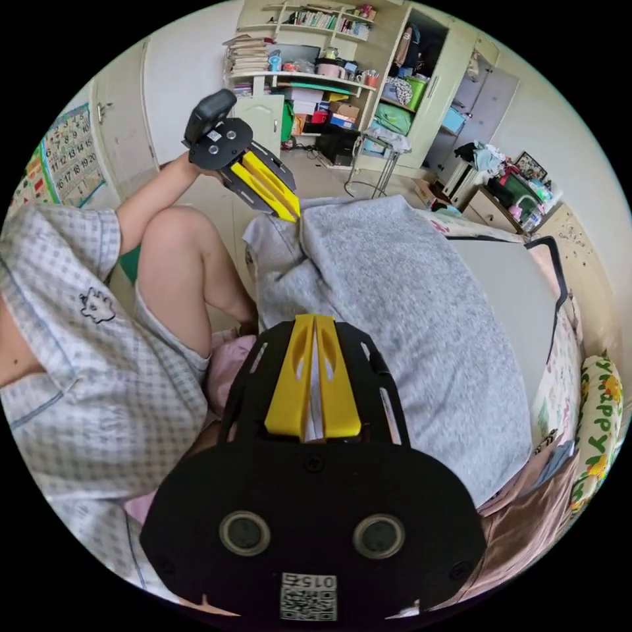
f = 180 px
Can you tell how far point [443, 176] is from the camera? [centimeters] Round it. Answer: Roughly 162 cm.
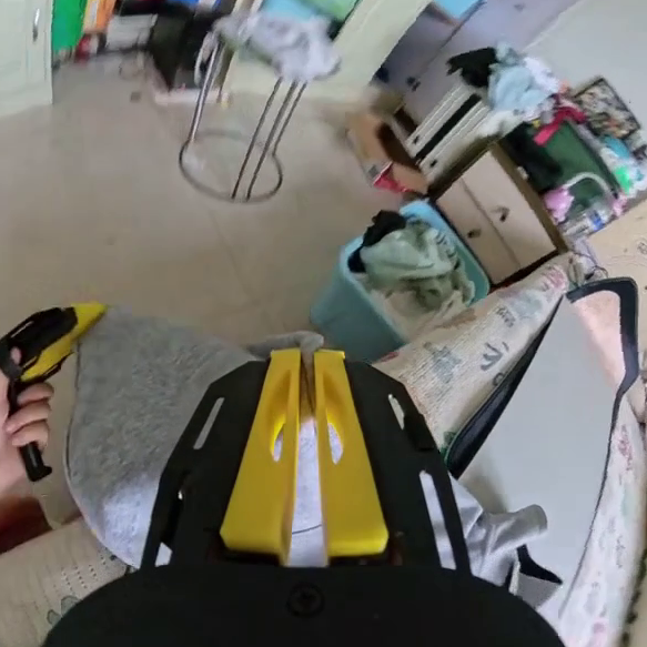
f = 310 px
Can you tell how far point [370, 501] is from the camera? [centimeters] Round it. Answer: Roughly 6 cm.
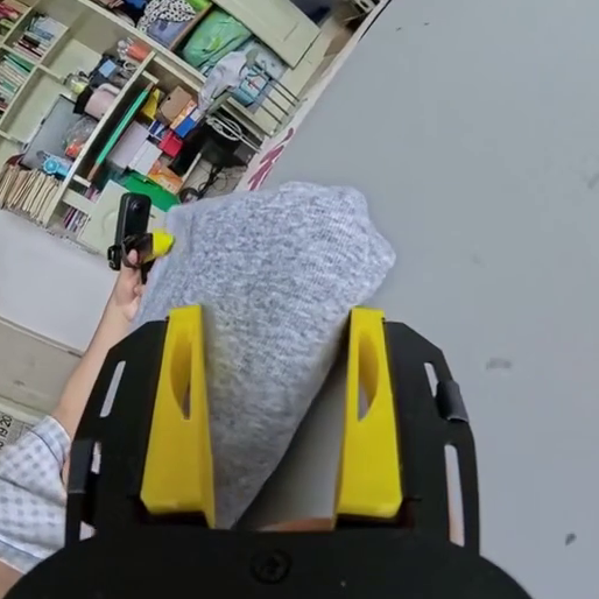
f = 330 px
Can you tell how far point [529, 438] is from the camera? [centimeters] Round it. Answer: Roughly 9 cm.
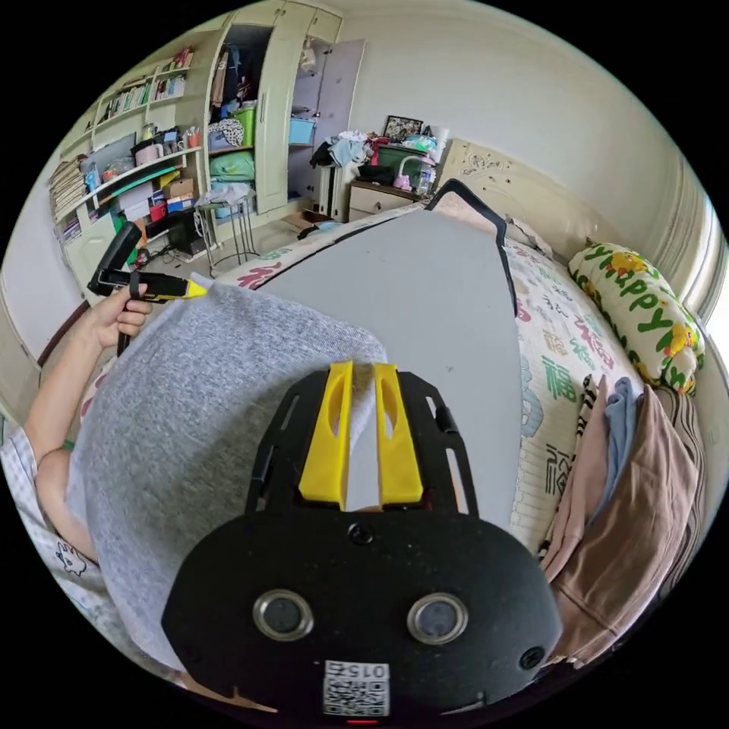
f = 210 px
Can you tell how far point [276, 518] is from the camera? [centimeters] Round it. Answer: Roughly 5 cm.
